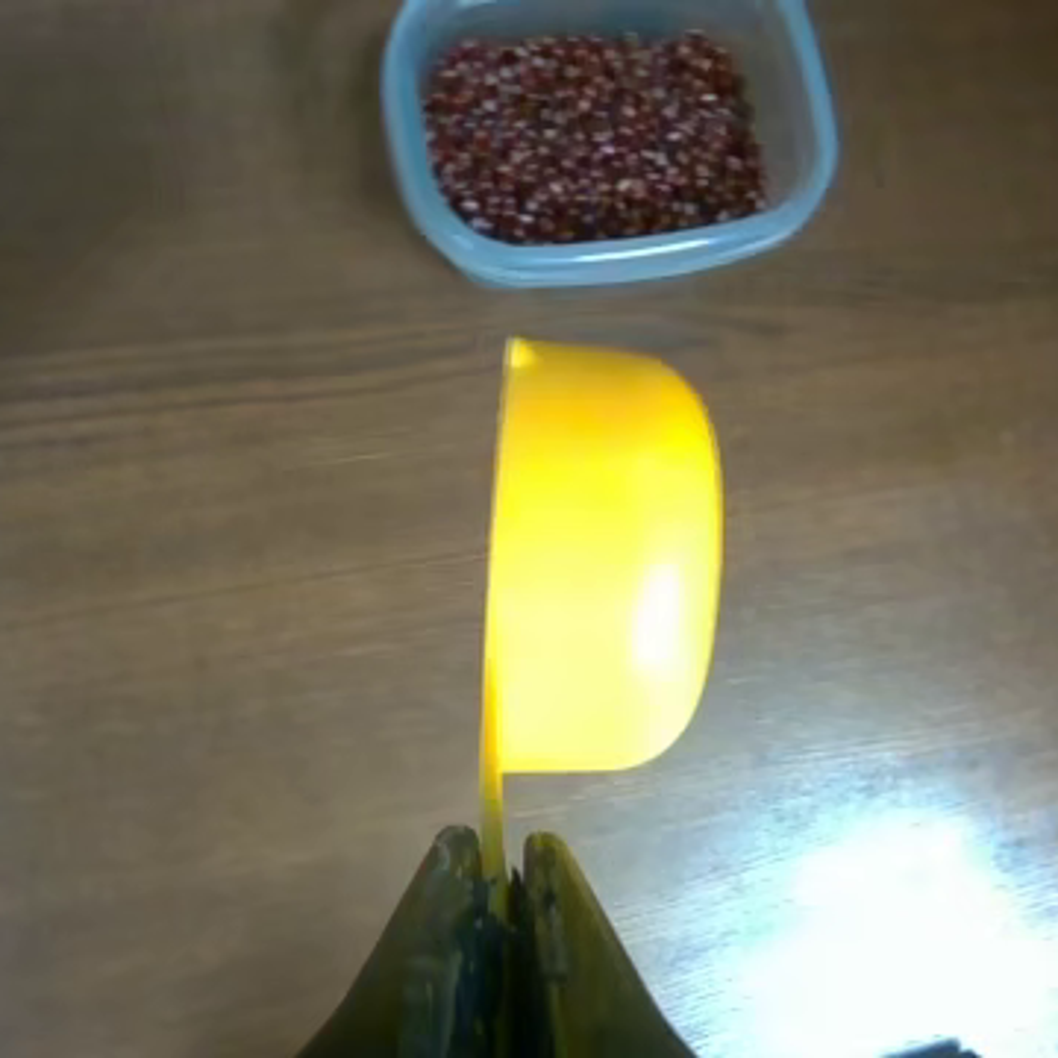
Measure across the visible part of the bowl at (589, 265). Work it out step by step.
True size ≈ 16.4 cm
Edge pixels: (389, 144), (836, 144)
Size in the image = 836 - 389 = 447 px
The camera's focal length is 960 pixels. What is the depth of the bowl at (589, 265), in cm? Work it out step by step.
Depth = focal length × true size / size in the image = 960 × 16.4 / 447 = 35.2 cm
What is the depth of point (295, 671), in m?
0.378
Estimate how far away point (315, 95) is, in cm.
40.3
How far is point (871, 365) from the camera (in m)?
0.426
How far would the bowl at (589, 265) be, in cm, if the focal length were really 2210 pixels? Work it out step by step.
Depth = focal length × true size / size in the image = 2210 × 16.4 / 447 = 81.1 cm
